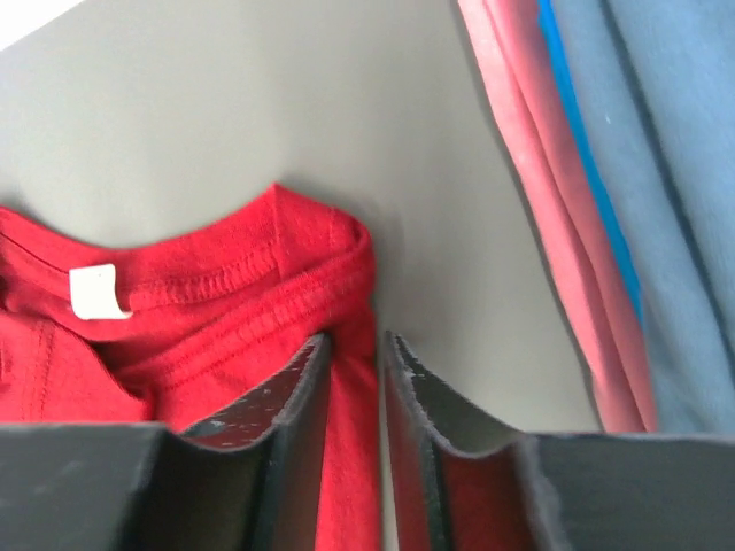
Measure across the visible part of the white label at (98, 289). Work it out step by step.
True size ≈ 2.1 cm
Opposite edges: (95, 265), (103, 320)
Size in pixels = √((103 - 95)² + (320 - 265)²) = 56 px
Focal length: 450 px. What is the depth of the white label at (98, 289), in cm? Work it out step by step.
Depth = focal length · true size / size in pixels = 450 · 2.1 / 56 = 16.9 cm
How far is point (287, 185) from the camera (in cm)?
15.2
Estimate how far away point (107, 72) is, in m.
0.17
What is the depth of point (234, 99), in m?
0.15
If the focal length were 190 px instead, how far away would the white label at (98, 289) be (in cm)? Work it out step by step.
Depth = focal length · true size / size in pixels = 190 · 2.1 / 56 = 7.1 cm
